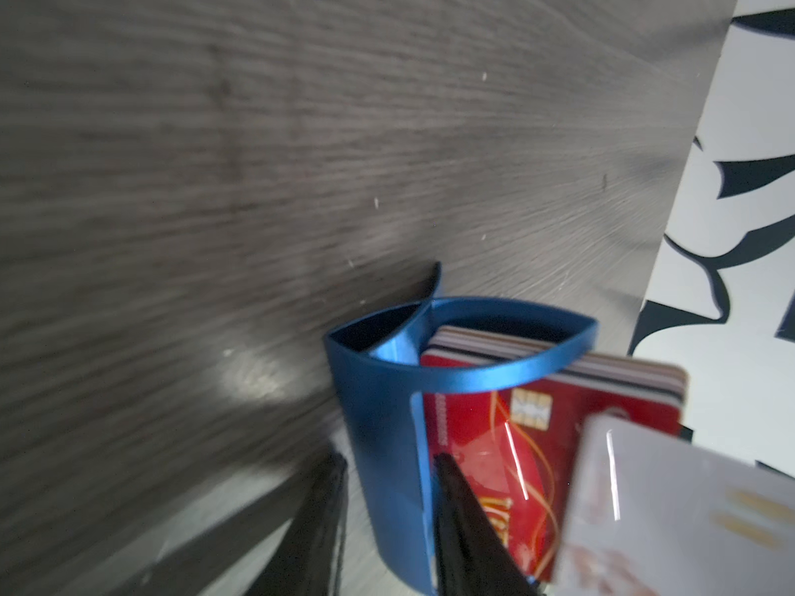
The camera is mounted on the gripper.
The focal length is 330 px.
From the viewpoint of someone looking out from the camera, is the white credit card at column 681, row 522 on their left or right? Answer: right
A vertical partition drawn in the image halfway between the red credit card at column 509, row 433 and the white credit card at column 681, row 522 splits the picture in two. Which part holds the white credit card at column 681, row 522: left or right? Answer: right
